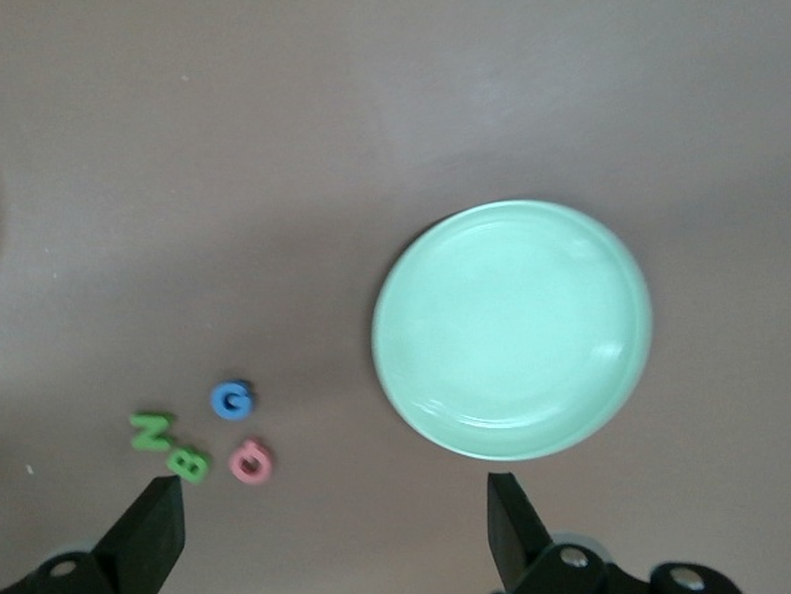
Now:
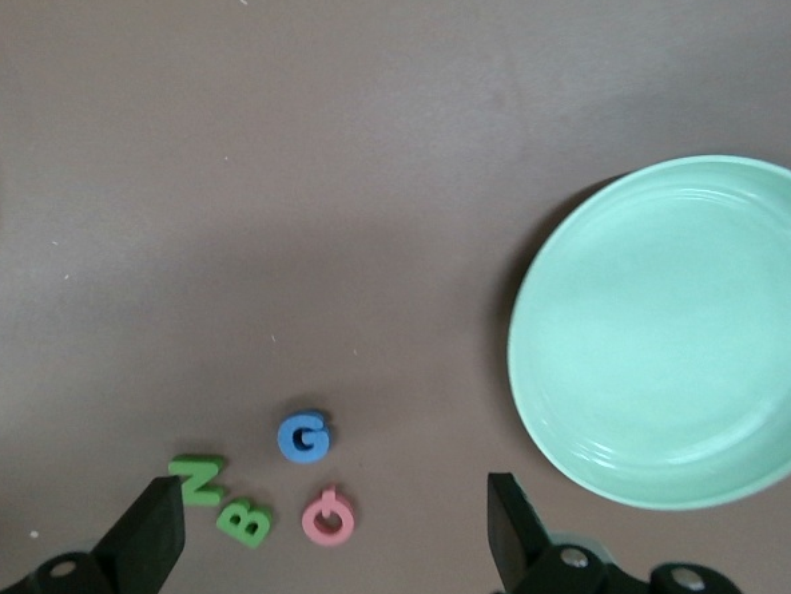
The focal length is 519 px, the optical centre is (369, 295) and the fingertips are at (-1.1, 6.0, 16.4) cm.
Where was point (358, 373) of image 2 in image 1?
[272, 353]
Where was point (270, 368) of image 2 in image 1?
[206, 347]
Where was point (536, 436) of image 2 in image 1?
[402, 408]
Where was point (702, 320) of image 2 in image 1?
[526, 319]
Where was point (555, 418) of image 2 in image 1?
[417, 393]
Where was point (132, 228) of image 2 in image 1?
[104, 240]
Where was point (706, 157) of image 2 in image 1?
[521, 201]
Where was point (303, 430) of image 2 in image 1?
[231, 395]
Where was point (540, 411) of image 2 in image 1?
[405, 388]
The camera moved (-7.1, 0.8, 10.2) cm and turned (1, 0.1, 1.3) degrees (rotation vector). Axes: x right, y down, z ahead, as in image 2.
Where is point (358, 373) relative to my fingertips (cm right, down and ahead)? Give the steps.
In image 1: (272, 353)
Lens distortion: small
With the camera's turn undone = (272, 353) rotated by (-1, -0.1, -1.3) degrees = (272, 364)
Shift in x = 272 − 358 = -86 px
Pixels from centre = 272 − 369 = -97 px
Depth = (focal length × move right − pixels from centre × move ahead) ÷ shift = (519 × (-7.1) − (-97) × 10.2) ÷ (-86) = (-3684.9 − (-989.4)) ÷ (-86) = -2695.5 ÷ (-86) = 31.3 cm
Right of the camera = (x − centre x) × depth ÷ focal length = (358 − 369) × 31.3 ÷ 519 = -0.7 cm
Down from the camera = (y − centre y) × depth ÷ focal length = (373 − 295) × 31.3 ÷ 519 = 4.7 cm
Offset = (right, down, depth) − fingertips = (-0.7, 4.7, 31.3) − (-1.1, 6.0, 16.4) = (0.4, -1.3, 14.9) cm
Between the fingers? no
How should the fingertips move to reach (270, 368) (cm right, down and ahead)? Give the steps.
In image 1: (206, 347)
Lens distortion: small
With the camera's turn undone = (206, 347) rotated by (-1, -0.1, -1.3) degrees = (206, 360)
Shift in x = 206 − 270 = -64 px
Pixels from centre = 206 − 369 = -163 px
Depth = (focal length × move right − pixels from centre × move ahead) ÷ shift = (519 × (-7.1) − (-163) × 10.2) ÷ (-64) = (-3684.9 − (-1662.6)) ÷ (-64) = -2022.3 ÷ (-64) = 31.6 cm
Right of the camera = (x − centre x) × depth ÷ focal length = (270 − 369) × 31.6 ÷ 519 = -6.0 cm
Down from the camera = (y − centre y) × depth ÷ focal length = (368 − 295) × 31.6 ÷ 519 = 4.4 cm
Offset = (right, down, depth) − fingertips = (-6.0, 4.4, 31.6) − (-1.1, 6.0, 16.4) = (-4.9, -1.6, 15.2) cm
Between the fingers? no
